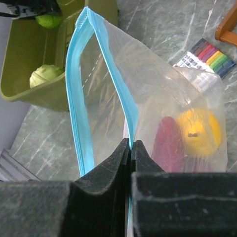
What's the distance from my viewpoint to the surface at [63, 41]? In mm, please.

Estimated at 720 mm.

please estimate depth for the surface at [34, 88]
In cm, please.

45.3 cm from the camera.

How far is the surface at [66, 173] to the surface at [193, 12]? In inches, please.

roughly 20.3 in

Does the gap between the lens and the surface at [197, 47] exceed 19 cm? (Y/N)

Y

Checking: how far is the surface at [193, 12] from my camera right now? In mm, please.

The depth is 492 mm.

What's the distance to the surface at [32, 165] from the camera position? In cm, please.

66.3 cm or so.

